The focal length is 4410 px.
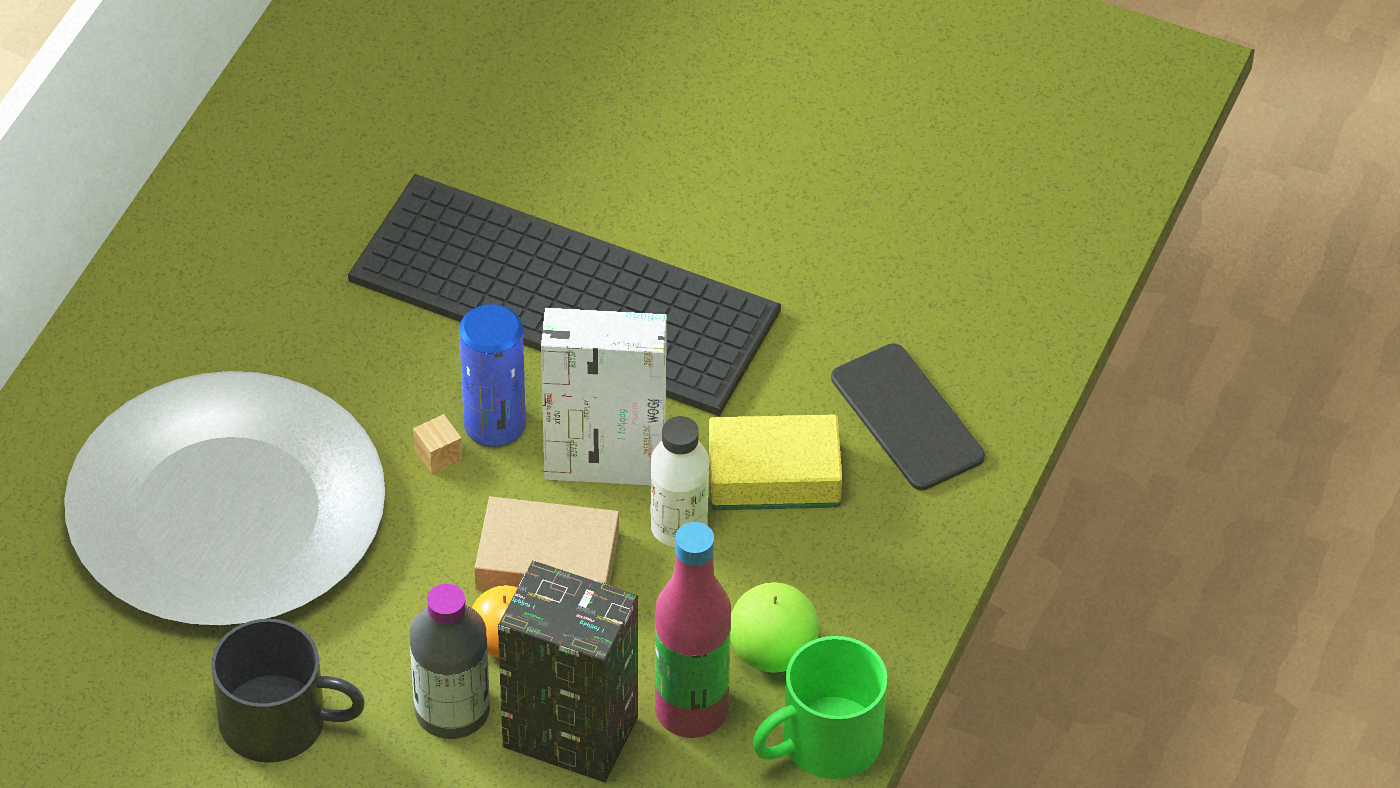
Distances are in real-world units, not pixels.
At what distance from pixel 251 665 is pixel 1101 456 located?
4.103 ft

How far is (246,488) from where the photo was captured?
3728 millimetres

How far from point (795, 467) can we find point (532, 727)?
0.344m

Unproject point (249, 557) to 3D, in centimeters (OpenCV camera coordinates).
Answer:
(-37.6, 13.7, 368.3)

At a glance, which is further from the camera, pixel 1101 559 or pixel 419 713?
pixel 1101 559

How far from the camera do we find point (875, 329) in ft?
12.635

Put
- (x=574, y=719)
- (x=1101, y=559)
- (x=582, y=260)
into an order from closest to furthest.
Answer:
(x=574, y=719), (x=582, y=260), (x=1101, y=559)

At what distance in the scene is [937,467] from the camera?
3746 mm

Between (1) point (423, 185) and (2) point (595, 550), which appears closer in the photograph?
(2) point (595, 550)

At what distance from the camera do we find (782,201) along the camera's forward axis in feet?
12.936

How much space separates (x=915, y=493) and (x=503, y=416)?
13.98 inches

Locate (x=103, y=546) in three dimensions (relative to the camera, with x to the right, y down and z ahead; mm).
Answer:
(-497, 127, 3674)

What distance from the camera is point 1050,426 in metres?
3.786

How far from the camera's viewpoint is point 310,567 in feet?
12.037

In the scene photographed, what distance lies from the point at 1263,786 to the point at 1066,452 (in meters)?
0.446

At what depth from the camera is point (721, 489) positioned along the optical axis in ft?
12.144

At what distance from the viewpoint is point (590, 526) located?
3.674m
